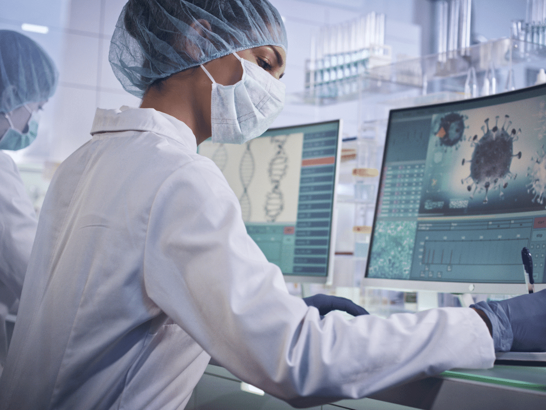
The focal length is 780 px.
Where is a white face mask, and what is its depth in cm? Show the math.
Position in the image: (245, 105)
Opposite edges: (213, 141), (270, 75)
Apparent size = √((270 − 213)² + (141 − 75)²) = 87 px
Actual size ≈ 13.3 cm
Depth = focal length × actual size ÷ apparent size = 780 × 13.3 ÷ 87 = 119.2 cm
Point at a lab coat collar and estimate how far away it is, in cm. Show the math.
Position in the image: (142, 124)
Opposite edges: (95, 116), (192, 131)
Apparent size = √((192 − 95)² + (131 − 116)²) = 98 px
Actual size ≈ 13.2 cm
Depth = focal length × actual size ÷ apparent size = 780 × 13.2 ÷ 98 = 105.1 cm
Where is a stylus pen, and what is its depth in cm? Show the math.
Position in the image: (528, 269)
Opposite edges: (524, 246), (531, 292)
Apparent size = √((531 − 524)² + (292 − 246)²) = 47 px
Actual size ≈ 6.7 cm
Depth = focal length × actual size ÷ apparent size = 780 × 6.7 ÷ 47 = 111.2 cm
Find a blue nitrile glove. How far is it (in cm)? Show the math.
Position in the image: (334, 304)
Opposite edges: (303, 299), (368, 313)
Apparent size = √((368 − 303)² + (313 − 299)²) = 66 px
Actual size ≈ 9.7 cm
Depth = focal length × actual size ÷ apparent size = 780 × 9.7 ÷ 66 = 114.6 cm
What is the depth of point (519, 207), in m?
1.246
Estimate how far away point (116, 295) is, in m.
0.944
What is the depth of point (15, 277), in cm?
147.4
